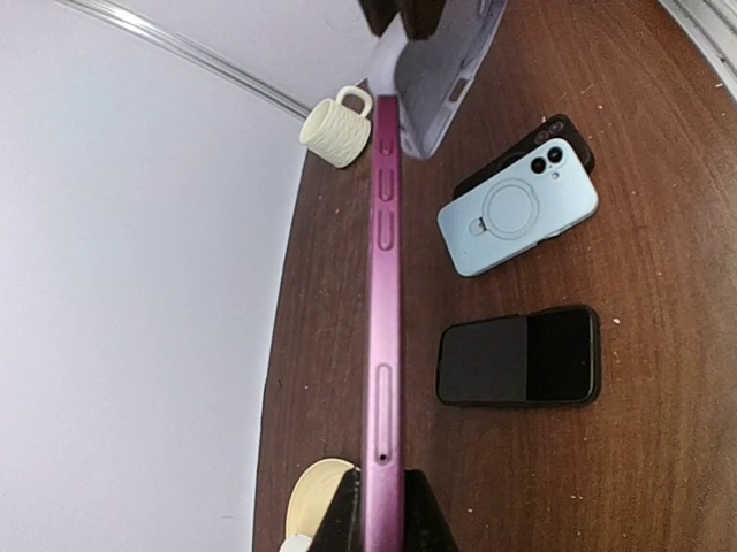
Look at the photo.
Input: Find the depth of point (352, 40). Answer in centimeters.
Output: 69.9 centimeters
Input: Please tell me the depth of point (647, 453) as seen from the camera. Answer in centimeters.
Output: 20.1 centimeters
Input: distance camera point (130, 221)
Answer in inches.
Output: 22.1 inches
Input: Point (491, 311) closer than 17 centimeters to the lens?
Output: no
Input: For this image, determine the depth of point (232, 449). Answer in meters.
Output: 0.580 meters
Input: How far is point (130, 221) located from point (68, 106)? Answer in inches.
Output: 10.8 inches
